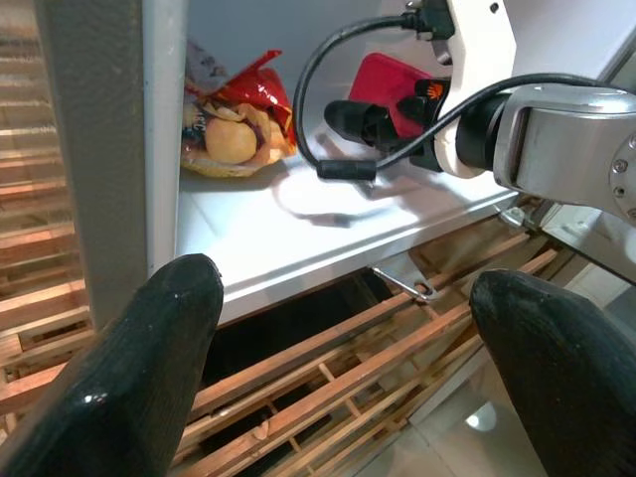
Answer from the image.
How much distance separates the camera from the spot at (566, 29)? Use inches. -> 13.0 in
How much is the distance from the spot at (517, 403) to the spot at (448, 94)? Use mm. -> 192 mm
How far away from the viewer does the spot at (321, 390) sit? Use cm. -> 23.0 cm
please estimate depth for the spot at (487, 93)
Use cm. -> 21.9 cm
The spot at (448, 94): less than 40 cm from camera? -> yes
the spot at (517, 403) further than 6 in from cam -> no
